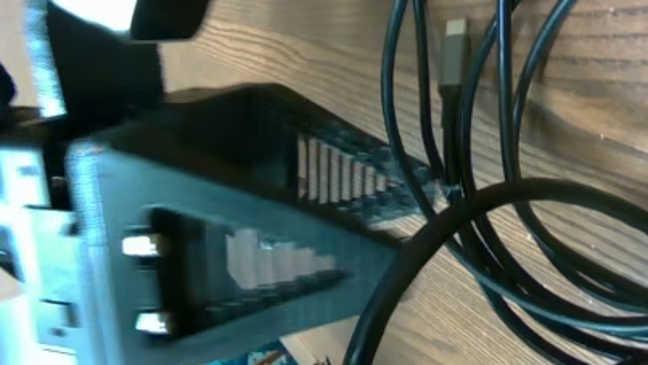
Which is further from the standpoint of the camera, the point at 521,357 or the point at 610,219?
the point at 521,357

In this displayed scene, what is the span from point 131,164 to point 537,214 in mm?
150

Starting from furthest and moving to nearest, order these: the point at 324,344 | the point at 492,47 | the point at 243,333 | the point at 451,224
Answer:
the point at 324,344
the point at 492,47
the point at 243,333
the point at 451,224

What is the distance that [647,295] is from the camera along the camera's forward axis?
0.16 metres

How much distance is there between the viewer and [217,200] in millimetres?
120

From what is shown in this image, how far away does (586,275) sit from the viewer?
0.569 ft

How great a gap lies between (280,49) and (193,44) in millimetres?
212

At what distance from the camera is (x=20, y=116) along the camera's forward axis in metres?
0.18

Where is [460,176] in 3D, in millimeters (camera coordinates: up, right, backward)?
(3, 56, -210)

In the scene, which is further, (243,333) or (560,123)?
(560,123)

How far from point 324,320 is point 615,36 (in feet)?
0.38

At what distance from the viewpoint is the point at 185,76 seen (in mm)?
615

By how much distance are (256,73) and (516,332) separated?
29.2cm

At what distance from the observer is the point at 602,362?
7.49 inches

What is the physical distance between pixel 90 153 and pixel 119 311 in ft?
0.12

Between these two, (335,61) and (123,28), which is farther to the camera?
(335,61)

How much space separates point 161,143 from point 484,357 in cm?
20.7

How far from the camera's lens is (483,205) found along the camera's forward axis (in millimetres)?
108

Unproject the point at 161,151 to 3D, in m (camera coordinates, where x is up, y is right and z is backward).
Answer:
(0.007, -0.037, -0.123)

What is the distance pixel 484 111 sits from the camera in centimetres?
20.5

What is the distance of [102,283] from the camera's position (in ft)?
0.40

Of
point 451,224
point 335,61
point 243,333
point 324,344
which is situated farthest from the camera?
point 324,344

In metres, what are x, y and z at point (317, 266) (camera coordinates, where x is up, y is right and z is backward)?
(-0.020, -0.001, -0.126)
